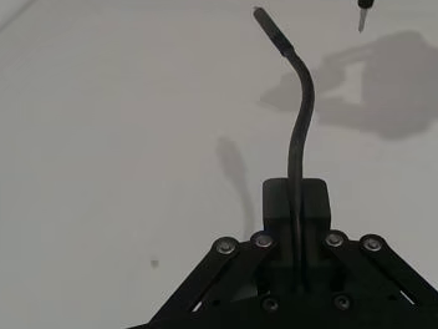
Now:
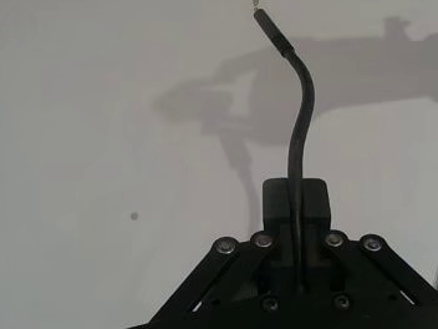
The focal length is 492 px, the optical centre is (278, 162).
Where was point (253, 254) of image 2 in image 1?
on the gripper
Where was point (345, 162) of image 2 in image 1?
[371, 196]
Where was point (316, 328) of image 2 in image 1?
on the gripper
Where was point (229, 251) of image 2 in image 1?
on the gripper
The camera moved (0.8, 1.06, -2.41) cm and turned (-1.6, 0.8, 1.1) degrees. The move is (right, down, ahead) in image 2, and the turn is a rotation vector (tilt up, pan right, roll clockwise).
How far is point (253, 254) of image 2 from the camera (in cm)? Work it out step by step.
Match in image 1: it moves with the camera, so can't triangulate
Depth ≈ 14.7 cm
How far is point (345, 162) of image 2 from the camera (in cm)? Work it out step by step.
Match in image 1: (371, 196)
Lens distortion: small
Corrected for the turn = (371, 196) rotated by (1.6, -0.8, -1.1) degrees = (364, 180)
Shift in x = 364 - 345 = 19 px
Pixels from centre = 364 - 278 = 86 px
Depth = (focal length × move right - pixels from centre × move ahead) / shift = (492 × 0.8 - 86 × (-2.41)) / 19 = (393.6 - (-207.26)) / 19 = 600.86 / 19 = 31.6 cm
